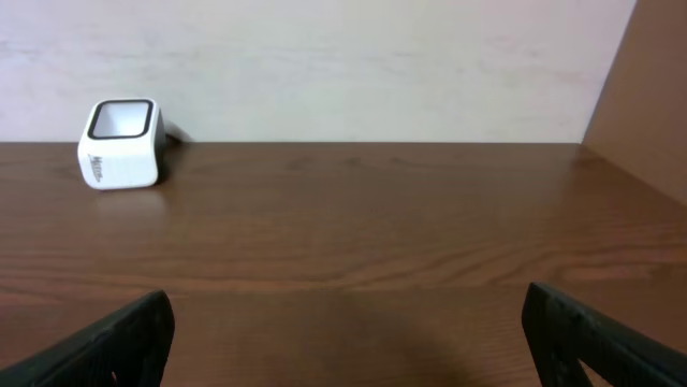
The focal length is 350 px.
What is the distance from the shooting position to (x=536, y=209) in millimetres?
458

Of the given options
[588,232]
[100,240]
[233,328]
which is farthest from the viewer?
[588,232]

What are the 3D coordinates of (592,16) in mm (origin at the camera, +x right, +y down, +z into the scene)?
(397, -276, 544)

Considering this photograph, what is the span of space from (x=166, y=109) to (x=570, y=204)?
2.033 ft

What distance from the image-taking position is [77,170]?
1.608 ft

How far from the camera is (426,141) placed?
0.63m

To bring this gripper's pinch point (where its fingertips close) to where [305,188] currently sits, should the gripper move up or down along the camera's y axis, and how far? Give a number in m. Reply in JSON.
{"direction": "up", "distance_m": 0.039}

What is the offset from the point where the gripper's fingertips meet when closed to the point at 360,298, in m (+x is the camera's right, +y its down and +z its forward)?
(0.018, 0.061, 0.219)

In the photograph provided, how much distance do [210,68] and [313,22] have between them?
173mm

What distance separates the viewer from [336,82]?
563 mm

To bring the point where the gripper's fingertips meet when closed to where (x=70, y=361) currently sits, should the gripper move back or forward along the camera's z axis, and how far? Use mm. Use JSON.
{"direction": "back", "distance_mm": 32}

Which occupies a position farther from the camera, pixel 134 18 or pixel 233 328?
pixel 134 18

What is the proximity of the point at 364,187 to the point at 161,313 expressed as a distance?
406mm

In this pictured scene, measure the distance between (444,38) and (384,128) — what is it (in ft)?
0.56

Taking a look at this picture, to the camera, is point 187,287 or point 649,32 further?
point 649,32

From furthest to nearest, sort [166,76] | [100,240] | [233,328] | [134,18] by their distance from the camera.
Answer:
1. [166,76]
2. [134,18]
3. [100,240]
4. [233,328]

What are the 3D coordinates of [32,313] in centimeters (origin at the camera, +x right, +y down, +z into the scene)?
(-25.4, 10.0, 28.5)

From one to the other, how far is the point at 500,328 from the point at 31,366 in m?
0.31

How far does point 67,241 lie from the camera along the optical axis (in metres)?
0.36

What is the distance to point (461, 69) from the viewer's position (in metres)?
0.57

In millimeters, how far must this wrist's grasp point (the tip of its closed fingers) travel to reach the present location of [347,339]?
201

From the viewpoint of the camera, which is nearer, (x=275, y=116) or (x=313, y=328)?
(x=313, y=328)

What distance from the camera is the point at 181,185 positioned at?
1.538 feet

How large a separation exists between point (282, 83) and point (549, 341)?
21.10 inches

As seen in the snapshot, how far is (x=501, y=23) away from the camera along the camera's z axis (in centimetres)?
53.8

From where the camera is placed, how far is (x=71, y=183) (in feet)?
1.50

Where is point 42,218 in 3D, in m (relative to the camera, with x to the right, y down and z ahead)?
(-0.340, 0.031, 0.393)
